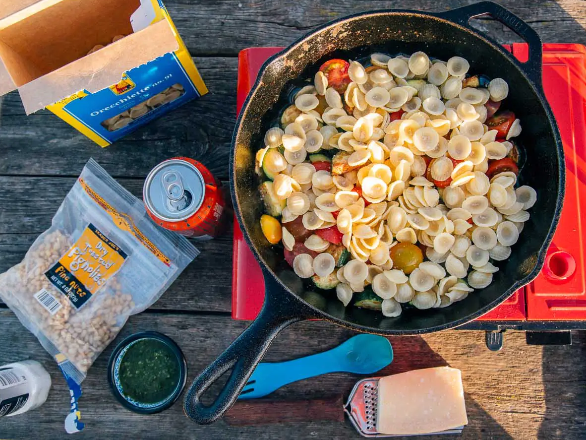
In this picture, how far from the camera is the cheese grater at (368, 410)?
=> 23.3 in.
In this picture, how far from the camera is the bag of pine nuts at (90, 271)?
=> 24.1 in.
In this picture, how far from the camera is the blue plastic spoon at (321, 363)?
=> 23.7 in.
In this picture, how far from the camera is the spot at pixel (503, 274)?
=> 20.1 in.
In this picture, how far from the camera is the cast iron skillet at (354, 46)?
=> 21.4 in.
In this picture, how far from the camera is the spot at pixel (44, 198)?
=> 25.2 in.
